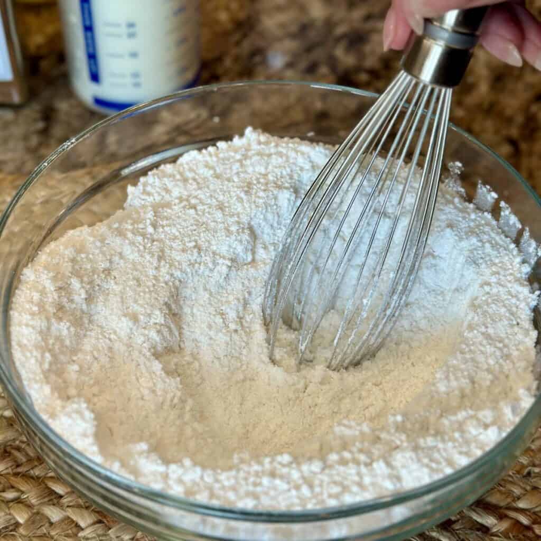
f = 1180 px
Query: What's the depth to the whisk handle at [444, 47]? Use mm.
Result: It's roughly 468 mm from the lens.
Query: How far is it from the whisk handle at [444, 47] over to the whisk at [371, 207]? Use mm.
Result: Just about 101 mm.
Query: For this image, determine the depth of the whisk at [371, 207]. Use mm.
Result: It's roughly 547 mm from the lens.
Query: For this image, determine the depth of the point at [398, 89]. Use mm.
Result: I'd say 499 mm.
Query: Assess if the point at [447, 449] is at a larger distance from the camera than the point at [242, 241].
Result: nope
Query: The point at [447, 449] from the point at [398, 89], distance? Use mm.
Result: It comes to 151 mm.
